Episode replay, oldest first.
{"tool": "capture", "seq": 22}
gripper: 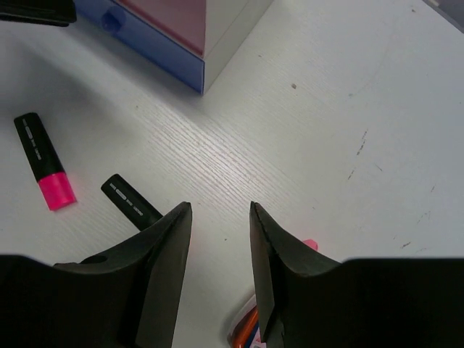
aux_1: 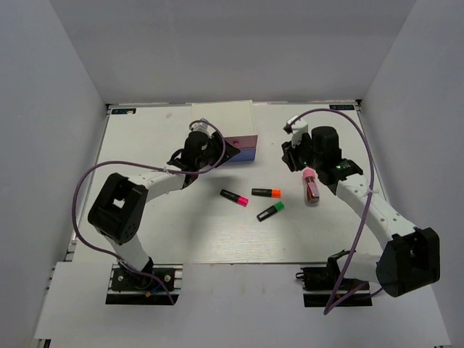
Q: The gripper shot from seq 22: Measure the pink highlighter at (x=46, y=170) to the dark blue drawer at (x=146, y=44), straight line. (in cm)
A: 16.5 centimetres
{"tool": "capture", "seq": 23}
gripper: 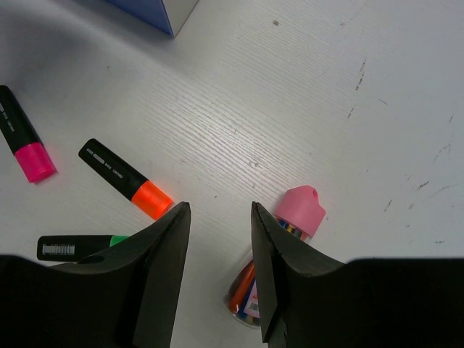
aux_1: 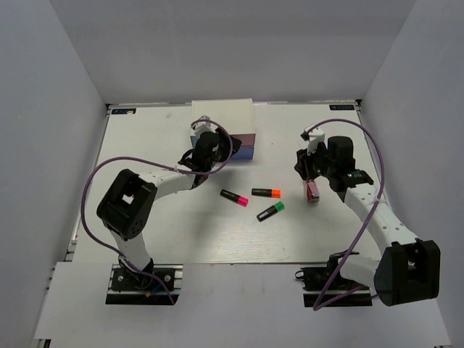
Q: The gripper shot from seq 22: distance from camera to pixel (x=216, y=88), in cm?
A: 33.3 centimetres
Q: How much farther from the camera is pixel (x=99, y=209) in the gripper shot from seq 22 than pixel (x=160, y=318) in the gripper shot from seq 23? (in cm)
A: 21.2 centimetres
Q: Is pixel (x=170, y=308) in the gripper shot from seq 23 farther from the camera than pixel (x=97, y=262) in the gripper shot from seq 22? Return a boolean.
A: true
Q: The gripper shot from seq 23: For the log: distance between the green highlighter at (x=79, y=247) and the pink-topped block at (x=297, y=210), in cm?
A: 20.8 centimetres
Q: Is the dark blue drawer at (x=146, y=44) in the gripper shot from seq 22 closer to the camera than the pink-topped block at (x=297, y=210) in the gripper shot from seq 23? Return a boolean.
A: false
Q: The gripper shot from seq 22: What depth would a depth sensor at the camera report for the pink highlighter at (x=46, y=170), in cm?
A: 28.5 centimetres
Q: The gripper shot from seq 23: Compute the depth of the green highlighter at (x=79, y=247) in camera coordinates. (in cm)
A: 27.0 centimetres
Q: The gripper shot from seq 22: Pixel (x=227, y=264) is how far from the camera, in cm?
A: 31.0 centimetres
